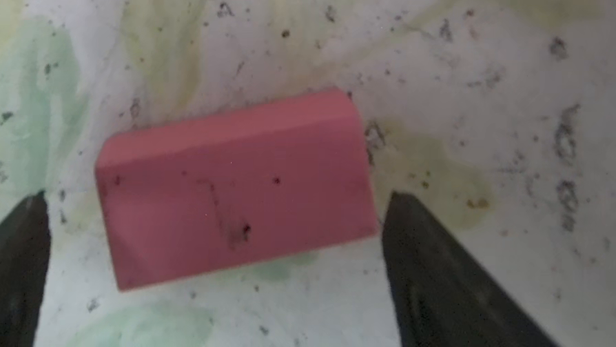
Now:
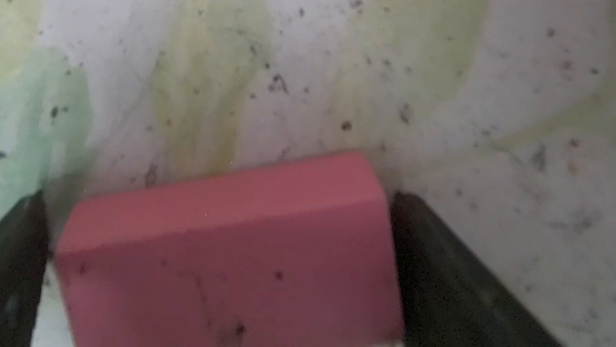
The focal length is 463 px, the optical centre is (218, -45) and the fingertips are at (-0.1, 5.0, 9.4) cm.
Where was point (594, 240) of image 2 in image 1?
[506, 91]
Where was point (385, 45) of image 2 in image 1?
out of view
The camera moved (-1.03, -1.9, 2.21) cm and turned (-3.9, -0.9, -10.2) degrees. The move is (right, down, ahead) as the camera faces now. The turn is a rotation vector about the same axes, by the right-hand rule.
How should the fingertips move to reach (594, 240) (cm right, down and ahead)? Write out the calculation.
Match in image 1: (506, 91)
Lens distortion: small
Without the rotation = (506, 91) rotated by (3.9, 0.9, 10.2) degrees = (484, 107)
Shift in y = 107 - 240 = -133 px
Pixels from centre = 107 - (-45) = 152 px
Depth = (focal length * move down - pixels from centre * move ahead) / shift = (463 * (-1.9) - 152 * 2.21) / (-133) = (-879.7 - 335.92) / (-133) = -1215.62 / (-133) = 9.1 cm
Right of the camera: about 7.4 cm
Down from the camera: about 5.3 cm
Offset = (right, down, depth) - fingertips = (7.4, 5.3, 9.1) - (-0.1, 5.0, 9.4) = (7.5, 0.3, -0.3) cm
Between the fingers? no
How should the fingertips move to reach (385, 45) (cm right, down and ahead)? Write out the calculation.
Match in image 1: out of view, so can't triangulate
Depth by eye: about 9.2 cm
Right of the camera = (x - centre x) * depth / focal length = (385 - 218) * 9.2 / 463 = 3.3 cm
Down from the camera = (y - centre y) * depth / focal length = (45 - (-45)) * 9.2 / 463 = 1.8 cm
Offset = (right, down, depth) - fingertips = (3.3, 1.8, 9.2) - (-0.1, 5.0, 9.4) = (3.4, -3.2, -0.2) cm
Between the fingers? no
